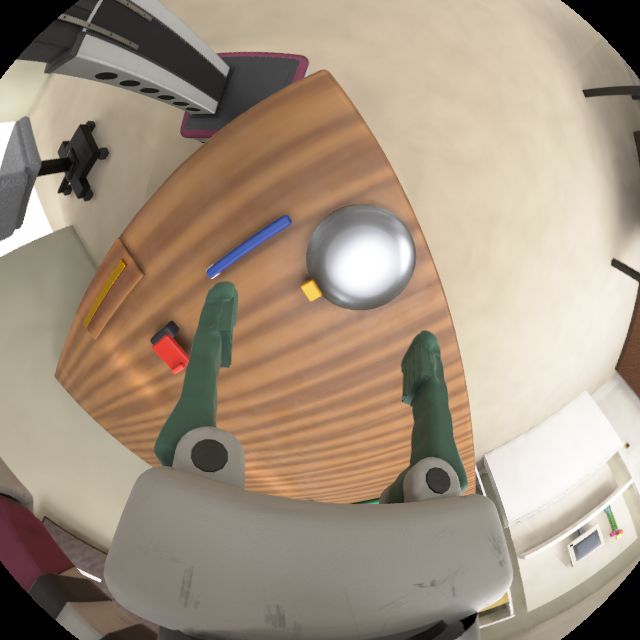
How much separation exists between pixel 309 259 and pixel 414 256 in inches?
5.76

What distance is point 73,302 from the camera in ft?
2.913

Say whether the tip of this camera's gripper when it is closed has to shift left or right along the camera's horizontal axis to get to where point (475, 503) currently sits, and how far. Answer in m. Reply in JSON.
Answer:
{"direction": "right", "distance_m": 0.034}

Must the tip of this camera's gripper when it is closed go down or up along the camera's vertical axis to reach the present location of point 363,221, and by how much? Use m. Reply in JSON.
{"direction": "up", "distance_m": 0.129}

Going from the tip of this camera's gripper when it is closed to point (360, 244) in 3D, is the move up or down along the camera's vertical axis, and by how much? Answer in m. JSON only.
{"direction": "up", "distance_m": 0.102}

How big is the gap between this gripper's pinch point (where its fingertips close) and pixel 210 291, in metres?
0.066

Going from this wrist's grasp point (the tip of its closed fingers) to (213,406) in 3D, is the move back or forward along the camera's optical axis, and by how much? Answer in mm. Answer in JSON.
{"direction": "back", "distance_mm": 70}

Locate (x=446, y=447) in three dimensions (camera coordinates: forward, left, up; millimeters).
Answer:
(69, -45, -45)

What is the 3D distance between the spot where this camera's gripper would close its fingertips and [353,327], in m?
0.256

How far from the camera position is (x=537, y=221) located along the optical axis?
904 mm

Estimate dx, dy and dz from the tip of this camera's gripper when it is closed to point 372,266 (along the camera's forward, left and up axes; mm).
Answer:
(178, -67, 76)

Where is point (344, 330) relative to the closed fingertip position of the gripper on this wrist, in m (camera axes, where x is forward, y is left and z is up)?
(0.254, -0.036, -0.013)

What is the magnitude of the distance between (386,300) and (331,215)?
0.145 m

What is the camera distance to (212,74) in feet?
1.367

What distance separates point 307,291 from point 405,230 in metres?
0.159

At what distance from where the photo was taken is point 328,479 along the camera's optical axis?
0.698 metres

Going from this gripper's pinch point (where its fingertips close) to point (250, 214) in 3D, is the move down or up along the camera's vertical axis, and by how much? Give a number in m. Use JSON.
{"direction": "up", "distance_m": 0.149}

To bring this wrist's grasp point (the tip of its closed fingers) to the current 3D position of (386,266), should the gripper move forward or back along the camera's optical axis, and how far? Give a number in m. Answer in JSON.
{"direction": "forward", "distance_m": 0.177}

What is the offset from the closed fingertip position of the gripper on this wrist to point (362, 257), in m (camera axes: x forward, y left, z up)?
(0.172, -0.052, 0.087)

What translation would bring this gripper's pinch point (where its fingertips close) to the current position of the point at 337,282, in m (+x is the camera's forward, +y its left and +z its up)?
(0.192, -0.020, 0.056)
